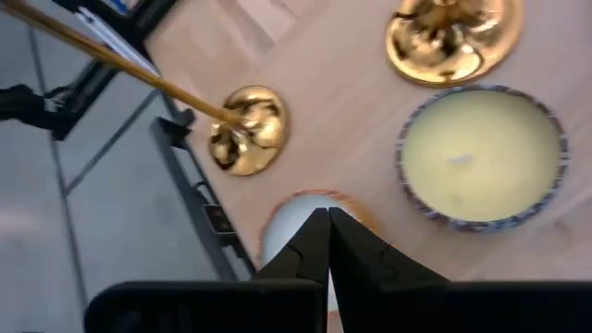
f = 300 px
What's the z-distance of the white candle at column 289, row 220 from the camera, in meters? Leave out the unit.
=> 0.149
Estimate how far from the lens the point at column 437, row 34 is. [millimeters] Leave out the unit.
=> 160
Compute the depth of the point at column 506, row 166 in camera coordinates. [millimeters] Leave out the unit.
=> 120
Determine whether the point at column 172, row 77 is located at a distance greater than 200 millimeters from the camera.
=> yes
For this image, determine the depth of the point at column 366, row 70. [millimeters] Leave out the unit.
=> 187
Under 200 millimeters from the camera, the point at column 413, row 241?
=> yes
